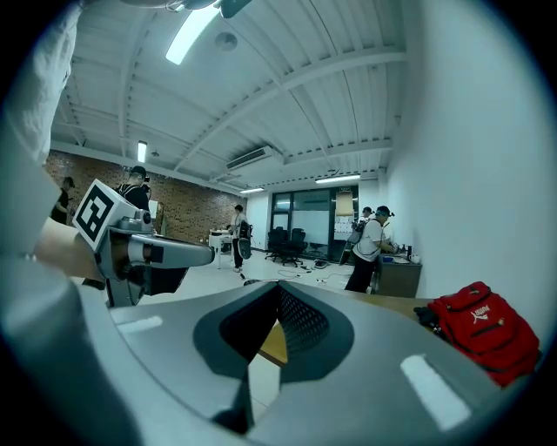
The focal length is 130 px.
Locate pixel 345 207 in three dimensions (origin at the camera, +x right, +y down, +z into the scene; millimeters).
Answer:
(2007, -372, 3797)

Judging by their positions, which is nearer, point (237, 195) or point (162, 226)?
point (162, 226)

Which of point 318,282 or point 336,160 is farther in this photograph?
point 336,160

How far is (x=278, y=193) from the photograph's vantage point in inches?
202.83

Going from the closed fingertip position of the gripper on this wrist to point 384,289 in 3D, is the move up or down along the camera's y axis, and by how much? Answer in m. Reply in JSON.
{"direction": "down", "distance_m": 0.725}

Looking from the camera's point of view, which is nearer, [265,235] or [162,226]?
[162,226]

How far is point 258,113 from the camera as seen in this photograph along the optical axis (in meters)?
1.785

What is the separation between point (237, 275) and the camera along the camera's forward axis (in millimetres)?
2563

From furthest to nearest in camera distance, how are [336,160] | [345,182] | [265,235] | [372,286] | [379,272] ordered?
1. [265,235]
2. [345,182]
3. [336,160]
4. [372,286]
5. [379,272]

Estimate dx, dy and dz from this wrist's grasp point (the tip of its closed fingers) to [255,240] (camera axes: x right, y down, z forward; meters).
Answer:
(-0.961, 0.786, 5.082)

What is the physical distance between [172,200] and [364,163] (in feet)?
18.691

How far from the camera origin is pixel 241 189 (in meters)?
5.142

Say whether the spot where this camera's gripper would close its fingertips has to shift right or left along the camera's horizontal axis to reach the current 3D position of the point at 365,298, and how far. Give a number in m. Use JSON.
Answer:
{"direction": "right", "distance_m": 0.460}

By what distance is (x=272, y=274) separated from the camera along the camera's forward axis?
8.913 feet

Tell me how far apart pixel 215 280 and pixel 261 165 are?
8.877 ft

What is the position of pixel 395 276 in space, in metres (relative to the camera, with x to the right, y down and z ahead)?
(1.256, 0.615, 1.093)

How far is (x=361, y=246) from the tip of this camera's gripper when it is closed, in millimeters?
1954

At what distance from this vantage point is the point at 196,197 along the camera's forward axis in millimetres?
4176

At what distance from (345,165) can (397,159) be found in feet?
4.878

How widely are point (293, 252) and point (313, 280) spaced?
1189mm

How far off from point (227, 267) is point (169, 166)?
12.469 ft

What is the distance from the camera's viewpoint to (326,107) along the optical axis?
1.545m

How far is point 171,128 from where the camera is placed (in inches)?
74.26

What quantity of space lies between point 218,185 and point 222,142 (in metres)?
2.439

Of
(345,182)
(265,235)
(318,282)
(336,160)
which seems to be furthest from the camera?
(265,235)

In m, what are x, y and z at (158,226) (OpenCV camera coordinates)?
(-3.516, 0.180, 3.052)

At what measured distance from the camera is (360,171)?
3.272m
